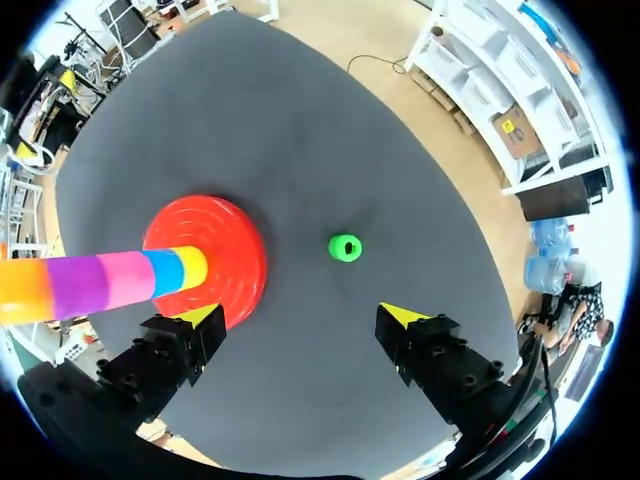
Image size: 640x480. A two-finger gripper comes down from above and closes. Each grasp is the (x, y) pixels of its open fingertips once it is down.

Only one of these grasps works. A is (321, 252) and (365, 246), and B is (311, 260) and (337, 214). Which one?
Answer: A

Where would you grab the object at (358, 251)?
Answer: [[341, 268], [345, 226]]

